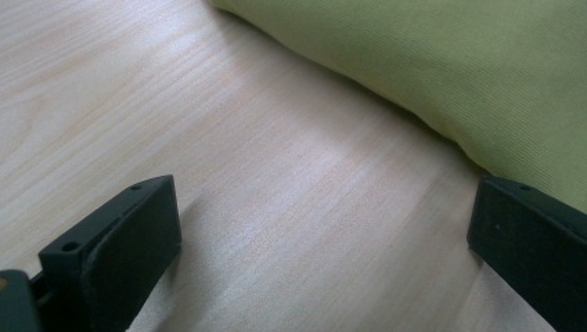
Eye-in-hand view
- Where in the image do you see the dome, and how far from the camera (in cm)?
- No dome in view, so I can't say.
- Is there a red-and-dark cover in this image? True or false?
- false
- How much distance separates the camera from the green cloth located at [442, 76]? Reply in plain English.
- The camera is 9.7 centimetres from the green cloth located at [442, 76].
